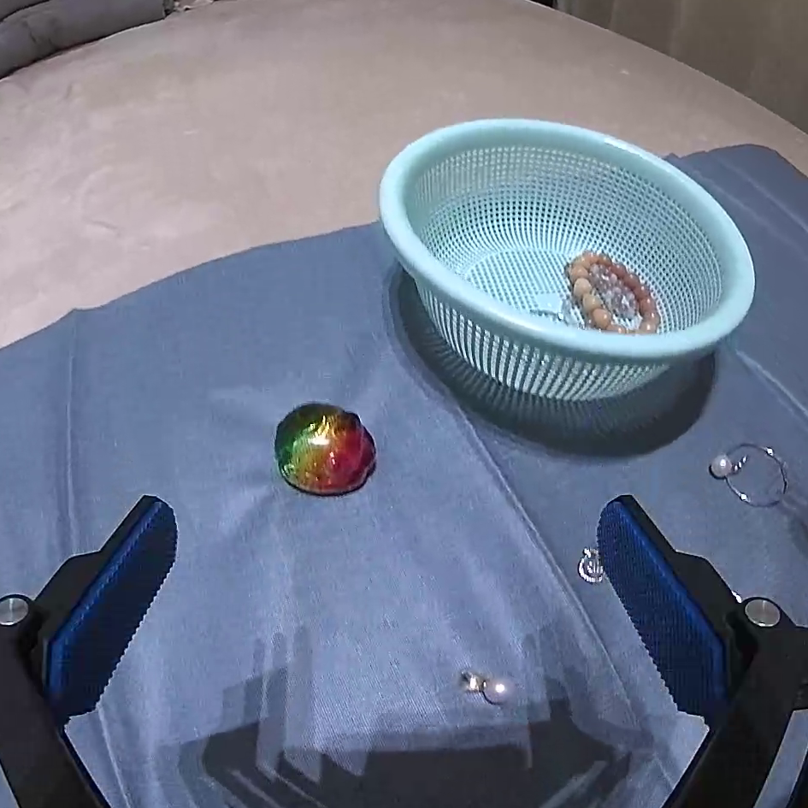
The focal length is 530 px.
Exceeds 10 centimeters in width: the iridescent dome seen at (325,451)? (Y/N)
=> N
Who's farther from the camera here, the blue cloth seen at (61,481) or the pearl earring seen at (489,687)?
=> the blue cloth
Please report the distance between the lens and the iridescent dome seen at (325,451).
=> 22.8 centimeters
